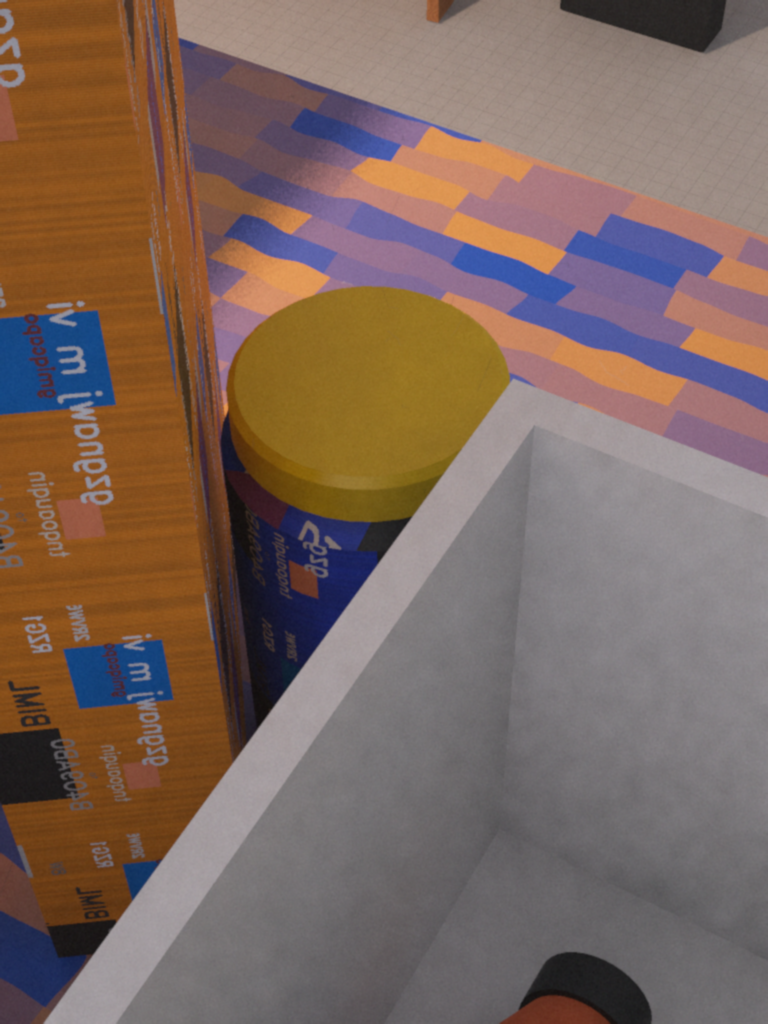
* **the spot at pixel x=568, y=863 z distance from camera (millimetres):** 457
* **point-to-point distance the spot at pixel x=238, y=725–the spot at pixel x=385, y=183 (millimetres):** 293
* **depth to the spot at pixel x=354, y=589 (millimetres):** 381
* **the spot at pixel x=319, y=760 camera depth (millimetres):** 296
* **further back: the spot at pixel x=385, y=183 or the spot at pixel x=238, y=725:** spot at pixel x=385, y=183
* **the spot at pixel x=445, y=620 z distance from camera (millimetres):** 334
